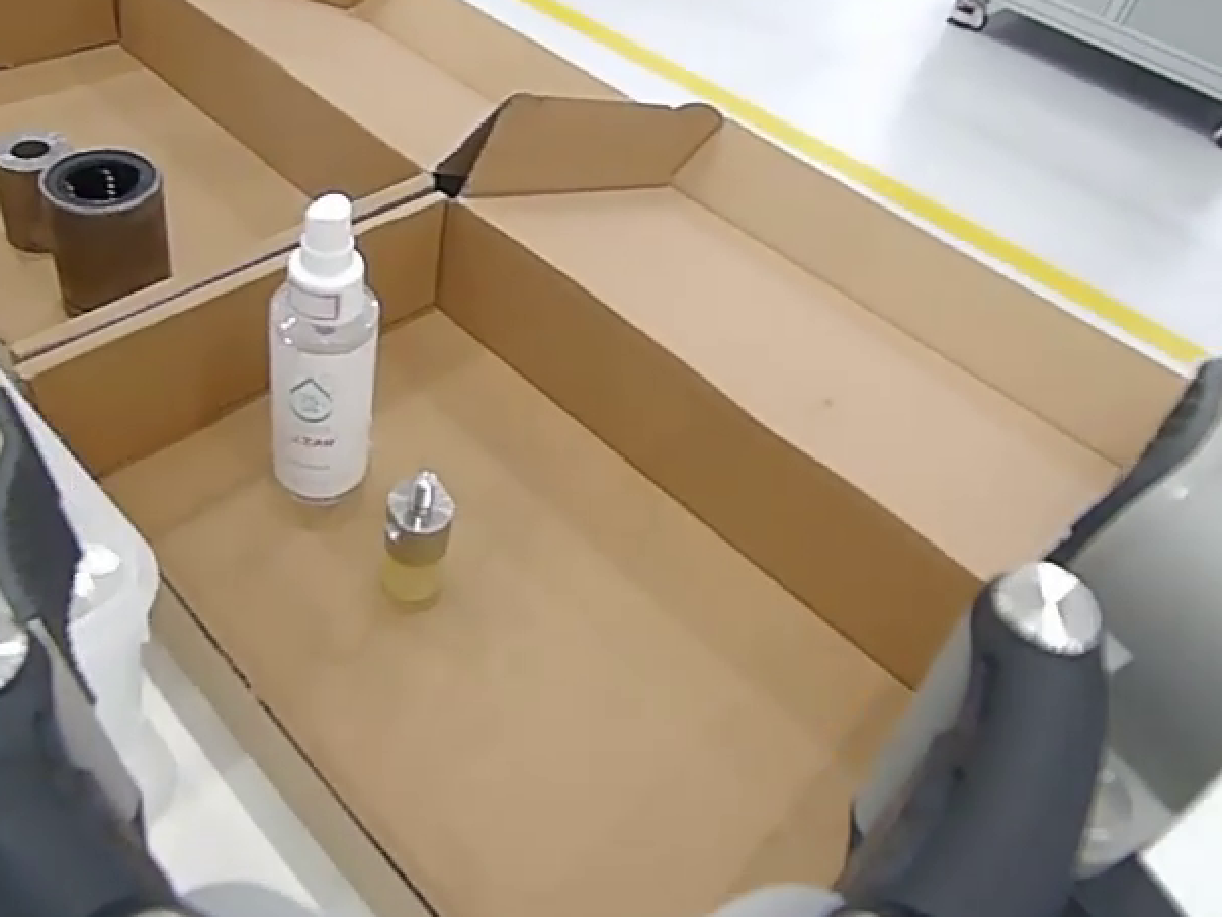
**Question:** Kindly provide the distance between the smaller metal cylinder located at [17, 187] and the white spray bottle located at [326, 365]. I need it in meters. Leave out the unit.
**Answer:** 0.222

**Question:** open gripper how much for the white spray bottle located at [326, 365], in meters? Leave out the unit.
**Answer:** 0.038

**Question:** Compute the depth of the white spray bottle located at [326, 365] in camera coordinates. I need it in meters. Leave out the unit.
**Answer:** 0.353

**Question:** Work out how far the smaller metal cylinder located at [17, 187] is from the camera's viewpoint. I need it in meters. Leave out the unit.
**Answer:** 0.461

